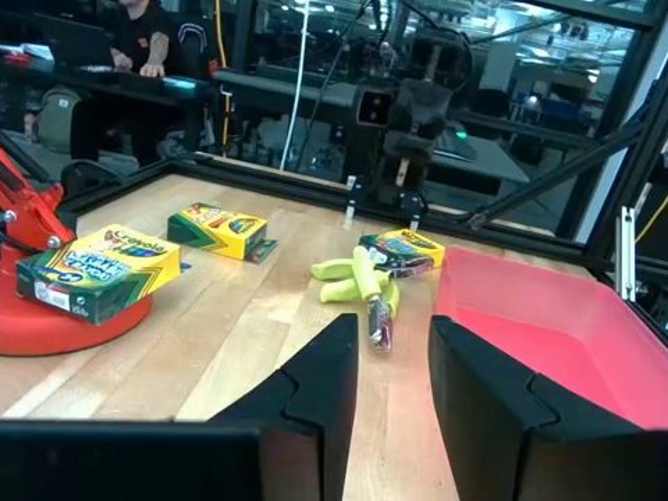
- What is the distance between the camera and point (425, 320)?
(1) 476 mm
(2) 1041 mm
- (1)
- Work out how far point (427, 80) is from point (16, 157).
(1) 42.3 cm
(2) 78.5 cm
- (1)
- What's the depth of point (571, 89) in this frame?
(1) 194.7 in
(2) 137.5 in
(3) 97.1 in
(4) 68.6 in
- (2)
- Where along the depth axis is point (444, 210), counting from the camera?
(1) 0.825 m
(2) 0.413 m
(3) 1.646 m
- (1)
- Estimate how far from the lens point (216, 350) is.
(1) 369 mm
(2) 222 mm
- (1)
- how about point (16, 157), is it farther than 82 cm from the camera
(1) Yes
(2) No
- (2)
